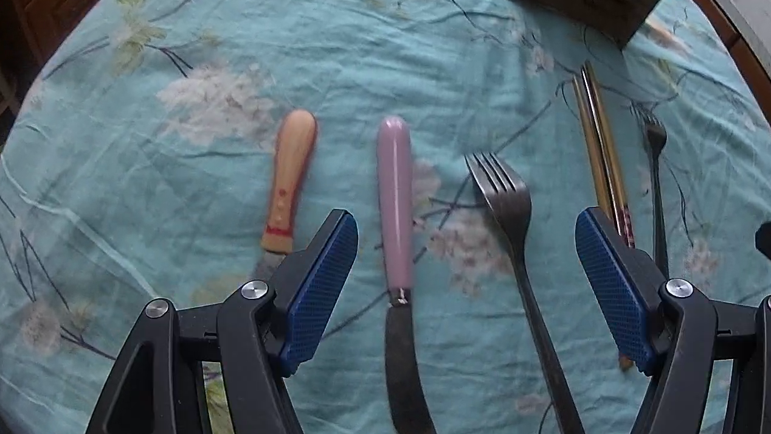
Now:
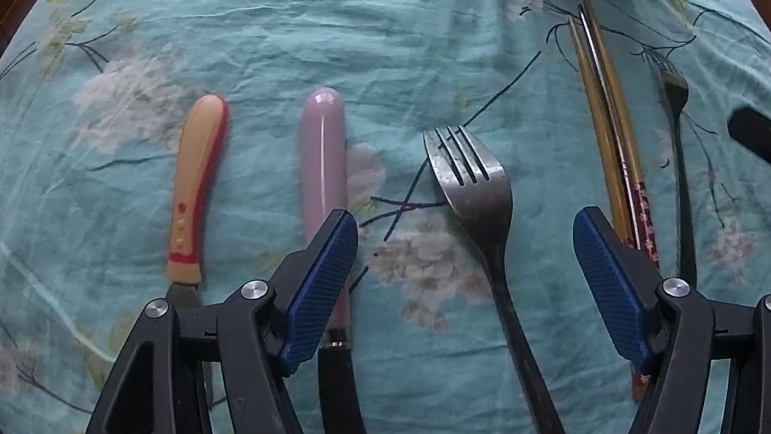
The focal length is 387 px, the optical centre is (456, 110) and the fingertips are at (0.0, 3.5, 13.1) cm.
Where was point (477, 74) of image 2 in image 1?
[503, 116]
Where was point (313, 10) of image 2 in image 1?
[378, 54]
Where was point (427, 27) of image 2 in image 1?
[467, 77]
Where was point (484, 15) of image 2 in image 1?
[508, 71]
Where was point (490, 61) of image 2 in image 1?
[514, 107]
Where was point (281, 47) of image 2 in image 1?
[355, 81]
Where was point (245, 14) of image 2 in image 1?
[322, 49]
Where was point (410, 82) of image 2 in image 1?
[455, 118]
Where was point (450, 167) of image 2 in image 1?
[488, 180]
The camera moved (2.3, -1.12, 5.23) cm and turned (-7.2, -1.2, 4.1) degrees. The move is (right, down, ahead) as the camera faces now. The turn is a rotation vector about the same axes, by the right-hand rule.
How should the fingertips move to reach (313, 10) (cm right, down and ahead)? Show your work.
Match in image 1: (378, 54)
Lens distortion: too large to triangulate
Depth ≈ 17.4 cm
Right of the camera ≈ -6.9 cm
Down from the camera ≈ -4.8 cm
From the fingertips = (right, down, depth) - fingertips = (-6.9, -4.8, 17.4) - (0.0, 3.5, 13.1) = (-6.9, -8.3, 4.3) cm
Between the fingers? no
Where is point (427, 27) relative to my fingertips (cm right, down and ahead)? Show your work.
Match in image 1: (467, 77)
Lens distortion: small
Corrected for the turn = (467, 77) rotated by (7.2, 1.2, -4.1) degrees = (471, 26)
Disparity in x = 471 - 427 = 44 px
Pixels from centre = 471 - 456 = 15 px
Depth = (focal length * move right - pixels from centre * move ahead) / disparity = (387 * 2.3 - 15 * 5.23) / 44 = (890.1 - 78.45) / 44 = 811.65 / 44 = 18.4 cm
Right of the camera = (x - centre x) * depth / focal length = (427 - 456) * 18.4 / 387 = -1.4 cm
Down from the camera = (y - centre y) * depth / focal length = (27 - 110) * 18.4 / 387 = -3.9 cm
From the fingertips = (right, down, depth) - fingertips = (-1.4, -3.9, 18.4) - (0.0, 3.5, 13.1) = (-1.4, -7.4, 5.3) cm
Between the fingers? no
